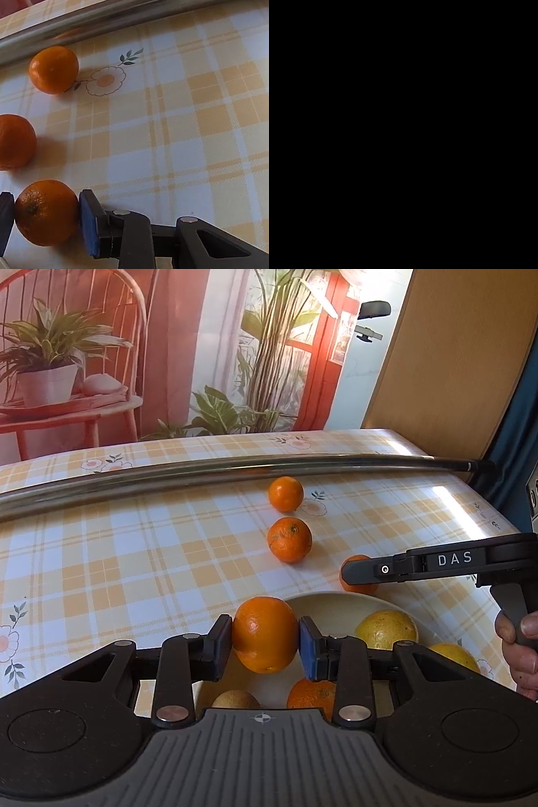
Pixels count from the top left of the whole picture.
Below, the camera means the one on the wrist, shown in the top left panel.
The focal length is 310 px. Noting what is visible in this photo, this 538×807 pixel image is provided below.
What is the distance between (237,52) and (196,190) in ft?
0.348

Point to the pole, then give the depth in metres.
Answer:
[59, 28], 0.255 metres

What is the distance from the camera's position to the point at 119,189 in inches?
6.88

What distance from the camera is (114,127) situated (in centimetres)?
20.2

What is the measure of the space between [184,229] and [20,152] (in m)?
0.135

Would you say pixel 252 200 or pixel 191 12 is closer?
pixel 252 200

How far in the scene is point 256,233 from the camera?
138 millimetres

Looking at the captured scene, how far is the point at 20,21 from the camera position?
346 millimetres

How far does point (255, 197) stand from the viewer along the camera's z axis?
0.148 m

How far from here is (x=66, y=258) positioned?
0.513ft

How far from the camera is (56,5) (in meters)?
0.340

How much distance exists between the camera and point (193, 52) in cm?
22.0

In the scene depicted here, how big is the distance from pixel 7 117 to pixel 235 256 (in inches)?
6.58

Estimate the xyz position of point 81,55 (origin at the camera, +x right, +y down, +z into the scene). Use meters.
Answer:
(-0.044, -0.068, 0.258)

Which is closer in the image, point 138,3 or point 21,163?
point 21,163

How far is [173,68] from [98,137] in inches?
2.85

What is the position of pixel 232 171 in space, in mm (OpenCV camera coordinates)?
(54, 19, 161)

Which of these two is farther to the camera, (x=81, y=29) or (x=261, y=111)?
(x=81, y=29)
